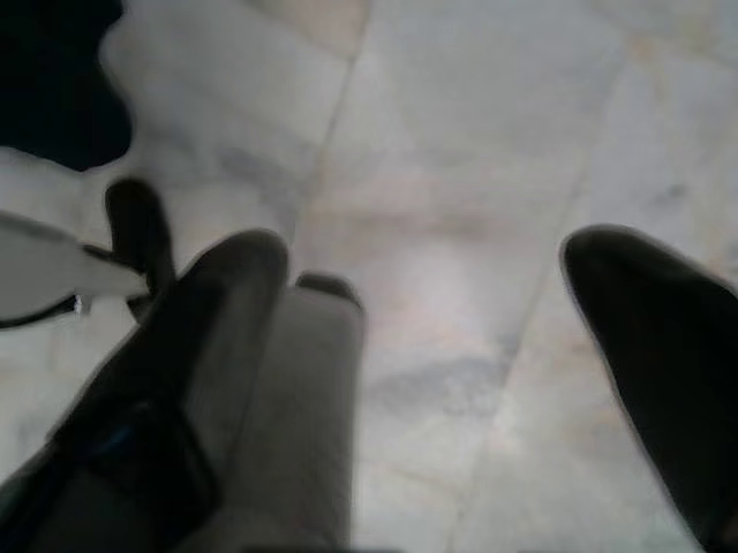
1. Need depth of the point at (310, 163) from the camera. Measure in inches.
23.5 in
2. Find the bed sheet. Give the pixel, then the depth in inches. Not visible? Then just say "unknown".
unknown
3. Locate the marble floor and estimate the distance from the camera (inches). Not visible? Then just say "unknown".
(460, 137), 23.3 in
